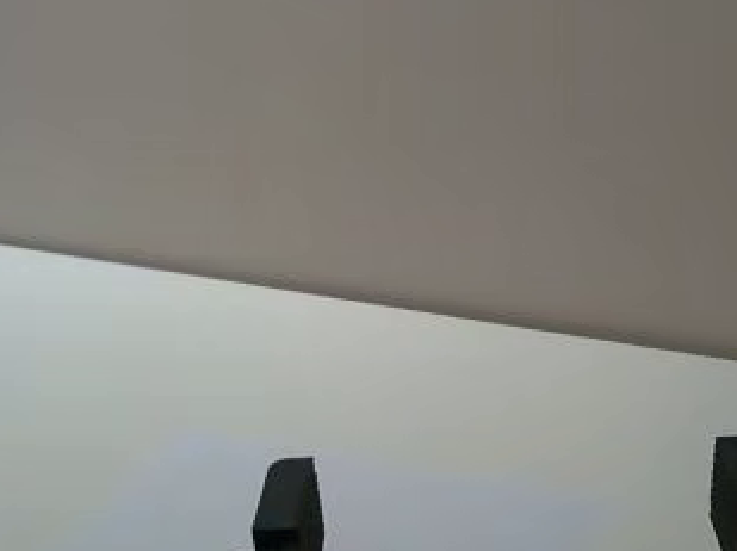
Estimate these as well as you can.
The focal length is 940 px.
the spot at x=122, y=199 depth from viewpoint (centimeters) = 65
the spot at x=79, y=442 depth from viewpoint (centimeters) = 48
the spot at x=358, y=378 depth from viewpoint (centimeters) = 52
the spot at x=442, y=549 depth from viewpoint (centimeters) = 40
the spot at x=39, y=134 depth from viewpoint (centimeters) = 65
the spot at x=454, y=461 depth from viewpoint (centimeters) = 45
